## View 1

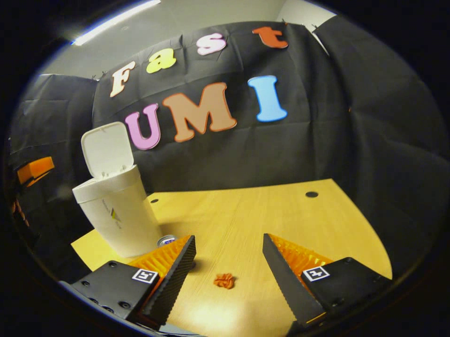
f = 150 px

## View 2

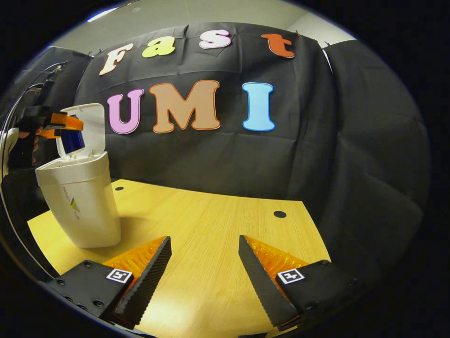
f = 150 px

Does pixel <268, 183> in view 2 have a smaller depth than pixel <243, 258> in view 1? no
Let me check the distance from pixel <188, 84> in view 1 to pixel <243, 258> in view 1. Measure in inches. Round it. 38
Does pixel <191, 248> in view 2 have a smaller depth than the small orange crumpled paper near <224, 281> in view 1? no
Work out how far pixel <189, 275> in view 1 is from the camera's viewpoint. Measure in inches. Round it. 10
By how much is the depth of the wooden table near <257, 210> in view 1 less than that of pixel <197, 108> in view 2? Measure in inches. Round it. 9
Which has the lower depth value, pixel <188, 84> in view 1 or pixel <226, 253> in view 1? pixel <226, 253> in view 1
